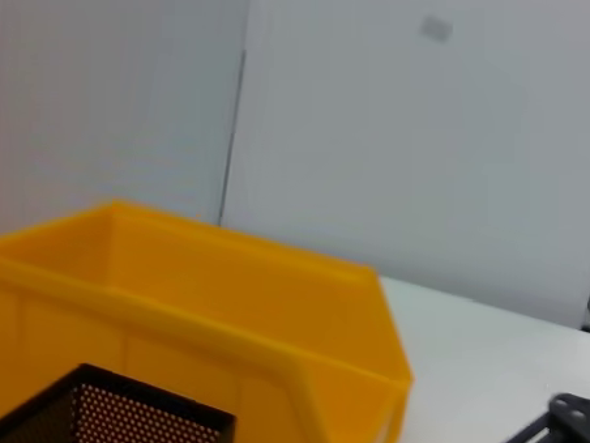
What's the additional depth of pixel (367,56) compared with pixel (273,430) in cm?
45.6 cm.
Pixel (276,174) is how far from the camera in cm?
87.7 cm.
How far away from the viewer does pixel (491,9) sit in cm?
78.0 cm.
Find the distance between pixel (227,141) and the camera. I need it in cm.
87.2 cm.
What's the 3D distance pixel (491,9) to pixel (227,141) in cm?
30.5 cm.
